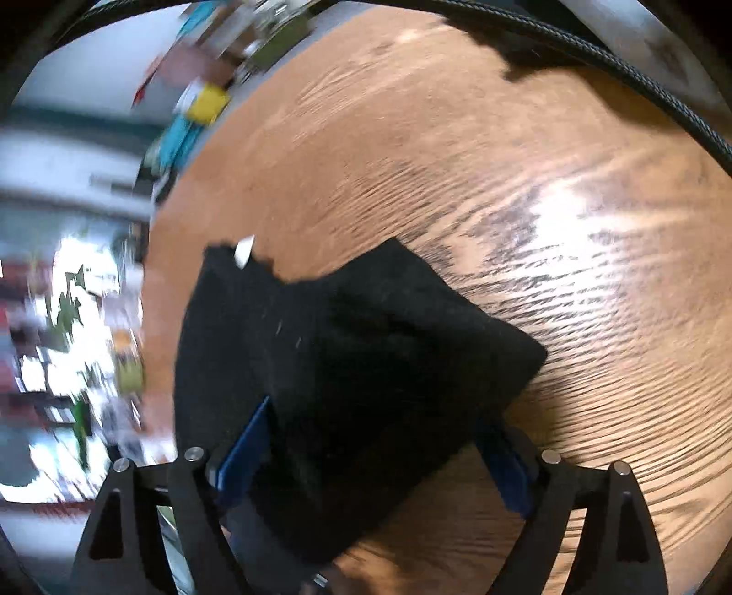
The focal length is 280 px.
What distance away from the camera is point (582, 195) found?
109 mm

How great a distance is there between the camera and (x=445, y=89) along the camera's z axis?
0.153 m

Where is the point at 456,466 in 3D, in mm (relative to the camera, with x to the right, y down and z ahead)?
(50, 81, 137)

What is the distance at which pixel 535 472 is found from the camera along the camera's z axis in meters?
0.064

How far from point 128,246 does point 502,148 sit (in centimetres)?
77.5

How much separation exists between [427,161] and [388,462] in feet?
0.609

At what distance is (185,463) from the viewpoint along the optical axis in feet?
0.210

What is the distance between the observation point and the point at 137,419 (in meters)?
0.449

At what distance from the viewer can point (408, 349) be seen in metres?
0.145

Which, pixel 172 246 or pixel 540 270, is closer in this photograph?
pixel 540 270

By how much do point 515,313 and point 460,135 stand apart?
0.391 ft

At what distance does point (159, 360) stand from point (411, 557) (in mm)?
472

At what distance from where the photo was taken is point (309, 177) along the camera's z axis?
216 millimetres

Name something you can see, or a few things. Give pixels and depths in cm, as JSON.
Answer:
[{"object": "desk", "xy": [572, 275], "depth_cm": 11.3}, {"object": "small white tag", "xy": [244, 250], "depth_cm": 24.3}]

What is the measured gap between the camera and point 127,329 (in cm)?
45.5

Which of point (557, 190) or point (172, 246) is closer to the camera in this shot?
point (557, 190)

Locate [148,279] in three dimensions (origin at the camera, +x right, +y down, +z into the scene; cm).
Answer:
(-47.5, -8.9, 47.7)

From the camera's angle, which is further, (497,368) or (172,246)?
(172,246)
